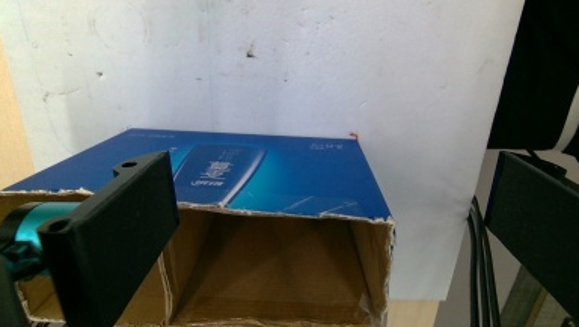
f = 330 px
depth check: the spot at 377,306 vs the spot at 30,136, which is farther The more distant is the spot at 30,136.
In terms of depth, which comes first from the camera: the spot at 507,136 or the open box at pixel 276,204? The open box at pixel 276,204 is in front.
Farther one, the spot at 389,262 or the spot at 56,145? The spot at 56,145 is further.
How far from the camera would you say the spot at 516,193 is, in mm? Around 87 mm.
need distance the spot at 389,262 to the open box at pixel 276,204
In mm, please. Around 83 mm.
